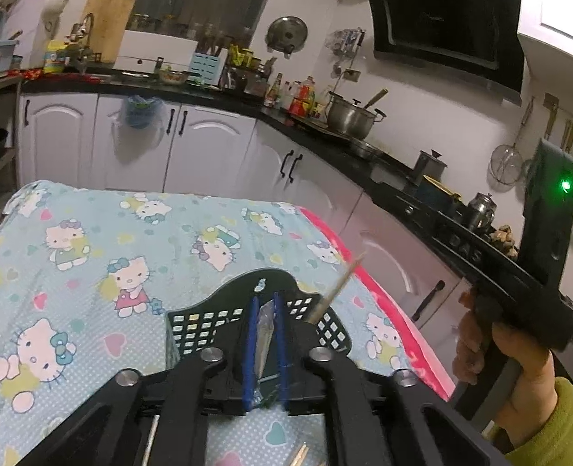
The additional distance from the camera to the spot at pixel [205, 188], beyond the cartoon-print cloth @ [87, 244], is 109cm.
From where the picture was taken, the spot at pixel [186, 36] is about 135cm away.
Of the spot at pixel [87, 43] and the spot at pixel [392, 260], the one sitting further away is the spot at pixel [87, 43].
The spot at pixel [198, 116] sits 120cm from the camera.
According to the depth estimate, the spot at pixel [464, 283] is 52cm from the camera.
